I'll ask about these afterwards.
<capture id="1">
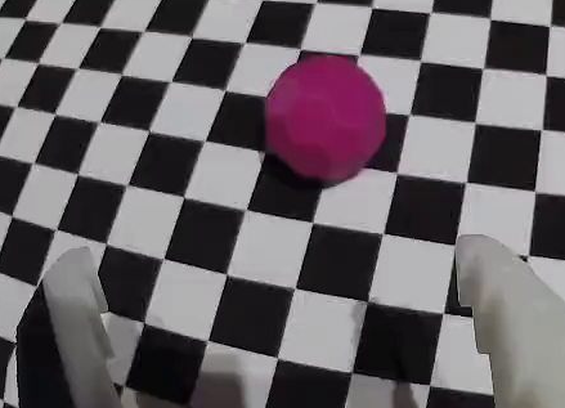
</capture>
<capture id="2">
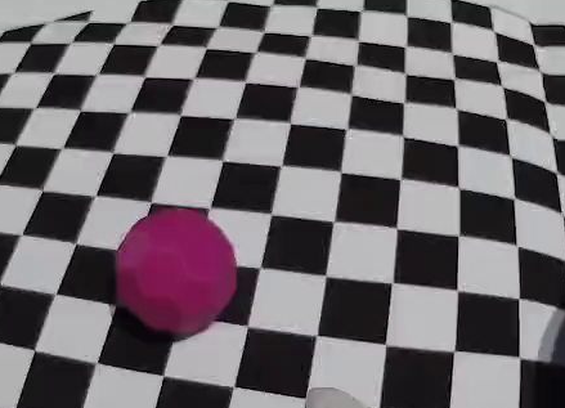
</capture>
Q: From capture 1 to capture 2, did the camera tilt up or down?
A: up
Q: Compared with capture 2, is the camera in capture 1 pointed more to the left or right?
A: left
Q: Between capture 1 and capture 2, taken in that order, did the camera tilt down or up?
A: up
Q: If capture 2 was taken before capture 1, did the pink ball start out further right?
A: no
